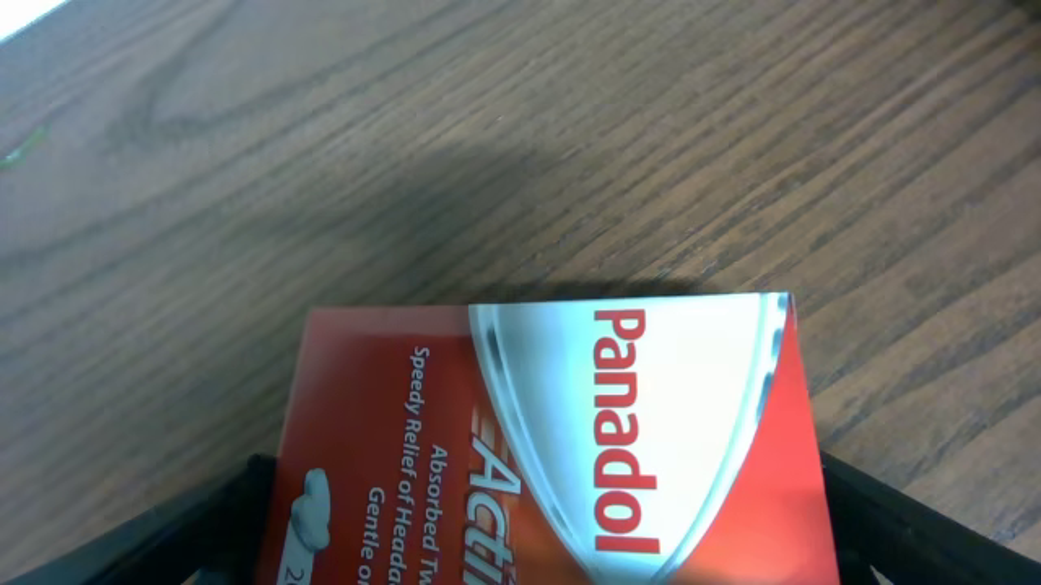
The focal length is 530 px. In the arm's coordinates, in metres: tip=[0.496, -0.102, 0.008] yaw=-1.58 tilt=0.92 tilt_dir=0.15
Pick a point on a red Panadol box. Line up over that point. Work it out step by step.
Red Panadol box: pixel (540, 444)
Going straight down, the gripper lands at: (519, 480)
Gap right in the image ≈ 0.007 m
Gap up in the image ≈ 0.003 m
Image right, in the arm's axes = (cos(yaw), sin(yaw)) = (cos(-1.58), sin(-1.58)) = (-0.009, -1.000)
Image up, in the arm's axes = (-sin(yaw), cos(yaw)) = (1.000, -0.009)
Move = gap right * image right + gap up * image up = 0.007 * (-0.009, -1.000) + 0.003 * (1.000, -0.009) = (0.003, -0.007) m
Goal = tip + move = (0.496, -0.102) + (0.003, -0.007) = (0.499, -0.109) m
Length of the move = sqrt(0.003^2 + (-0.007)^2) = 0.008 m
Lined up before the move (within 0.02 m)? 0.008 < 0.02, so yes
